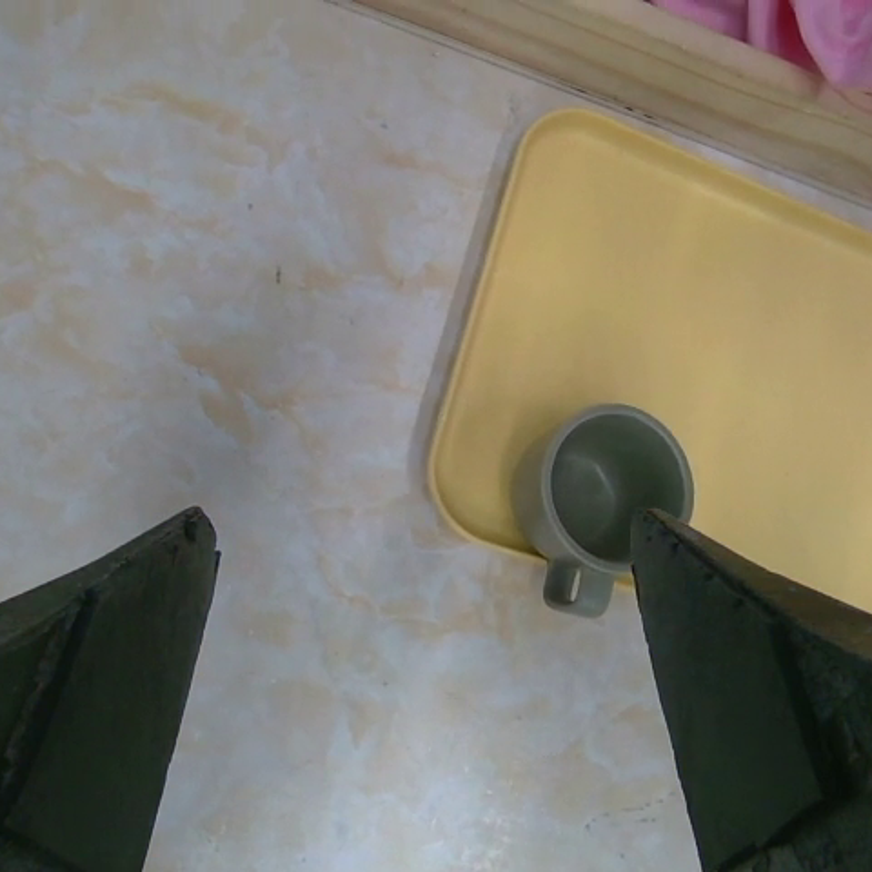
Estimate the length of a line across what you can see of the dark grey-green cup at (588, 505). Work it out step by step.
True size ~ 7.1 cm
Edge pixels: (543, 554), (663, 426)
Size in pixels = sqrt((663 - 543)**2 + (554 - 426)**2) = 175 px
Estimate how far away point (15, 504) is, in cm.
28.0
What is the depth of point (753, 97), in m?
0.335
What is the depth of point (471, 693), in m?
0.310
